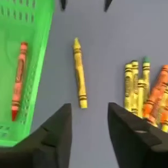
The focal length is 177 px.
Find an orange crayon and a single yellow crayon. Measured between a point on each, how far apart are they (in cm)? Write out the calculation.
Orange crayon: at (19, 80), depth: about 19.9 cm
Single yellow crayon: at (79, 73), depth: about 22.2 cm
Gap across the image: about 7.0 cm
Depth gap = 22.2 - 19.9 = 2.3 cm
Distance = sqrt(gap across the image^2 + depth gap^2) = sqrt(7.0^2 + 2.3^2) = 7.4 cm
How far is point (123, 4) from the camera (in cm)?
26.9
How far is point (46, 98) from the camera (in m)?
0.212
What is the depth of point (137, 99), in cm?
23.3
